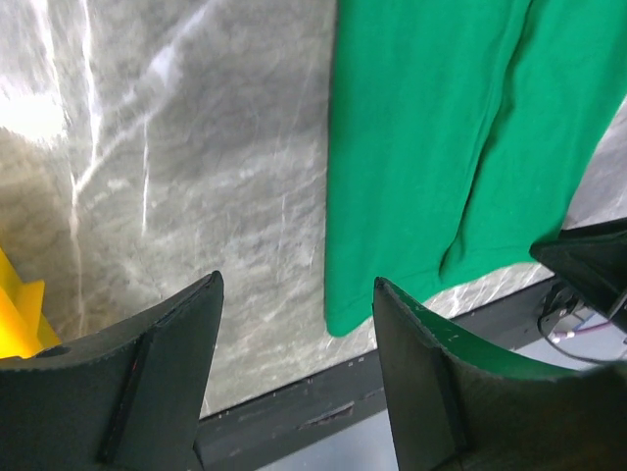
Query: Taking max over x of the image's centre point and the green cloth at (473, 108), which would be picked, the object or the centre?
Result: the object
Query: From the viewpoint of someone looking back toward the camera, is the yellow bin at (26, 334) on their left or right?
Result: right
Query: Rotating the image by a full turn, which half holds the green cloth at (473, 108), left or right?
Result: right
